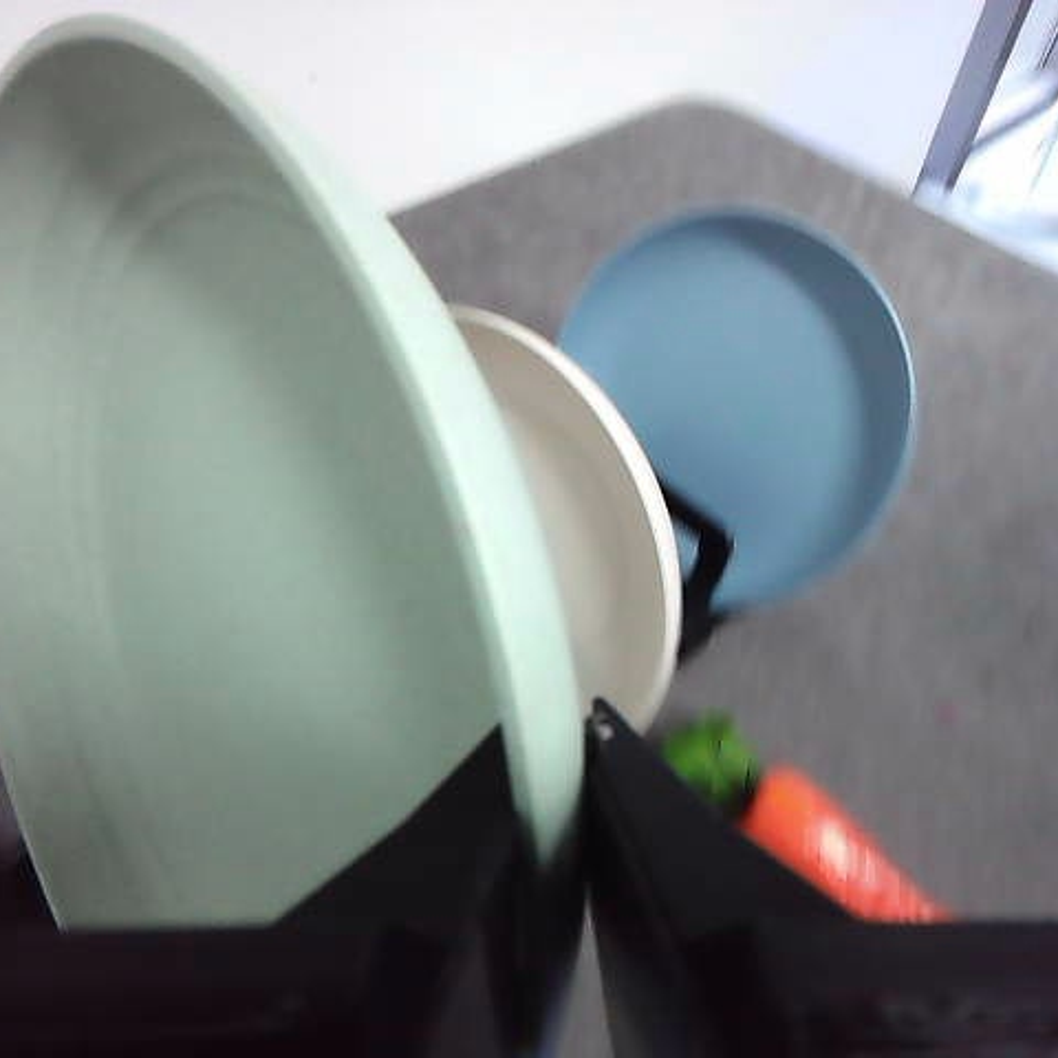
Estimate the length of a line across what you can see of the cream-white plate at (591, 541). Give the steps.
True span ≈ 14.5 cm
Edges: (535, 334), (659, 713)
Span in the image = sqrt((659 - 535)^2 + (713 - 334)^2) = 399 px
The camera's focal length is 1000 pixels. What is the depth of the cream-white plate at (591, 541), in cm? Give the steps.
Depth = focal length * true span / span in the image = 1000 * 14.5 / 399 = 36.3 cm
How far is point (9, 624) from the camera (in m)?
0.231
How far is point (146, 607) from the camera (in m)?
0.222
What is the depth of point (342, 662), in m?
0.185
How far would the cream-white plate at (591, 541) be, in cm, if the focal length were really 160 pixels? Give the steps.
Depth = focal length * true span / span in the image = 160 * 14.5 / 399 = 5.8 cm
